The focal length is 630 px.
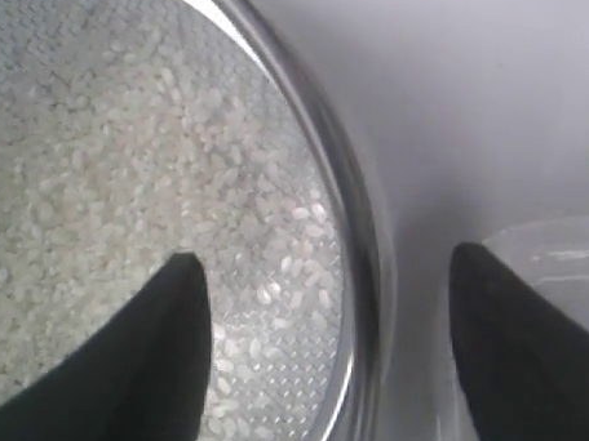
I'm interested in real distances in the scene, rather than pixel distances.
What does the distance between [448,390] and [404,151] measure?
0.092 meters

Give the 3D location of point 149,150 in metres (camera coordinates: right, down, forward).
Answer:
(-0.039, -0.019, 0.169)

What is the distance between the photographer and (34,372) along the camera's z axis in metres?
0.184

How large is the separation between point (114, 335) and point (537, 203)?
0.110 metres

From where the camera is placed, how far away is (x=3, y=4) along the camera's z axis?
0.179 metres

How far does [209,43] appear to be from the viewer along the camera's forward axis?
0.164 metres

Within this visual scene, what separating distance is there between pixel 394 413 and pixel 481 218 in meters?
0.054

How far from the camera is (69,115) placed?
175 millimetres

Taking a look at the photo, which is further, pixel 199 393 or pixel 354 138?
pixel 354 138

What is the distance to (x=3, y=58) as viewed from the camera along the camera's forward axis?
18.0 centimetres

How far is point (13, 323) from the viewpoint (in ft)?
0.605

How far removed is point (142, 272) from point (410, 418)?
95 millimetres

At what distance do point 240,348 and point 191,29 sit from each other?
9.7 centimetres

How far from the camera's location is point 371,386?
0.163 metres

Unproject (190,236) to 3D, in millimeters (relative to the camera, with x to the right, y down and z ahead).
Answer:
(-27, 4, 168)

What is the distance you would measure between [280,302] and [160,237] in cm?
3.6

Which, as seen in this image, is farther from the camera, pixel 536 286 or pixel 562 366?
pixel 536 286

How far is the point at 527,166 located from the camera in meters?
0.157

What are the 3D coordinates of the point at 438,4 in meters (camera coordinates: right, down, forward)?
(0.037, -0.055, 0.158)

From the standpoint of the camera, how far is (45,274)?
18.0 centimetres

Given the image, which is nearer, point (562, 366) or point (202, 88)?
point (562, 366)
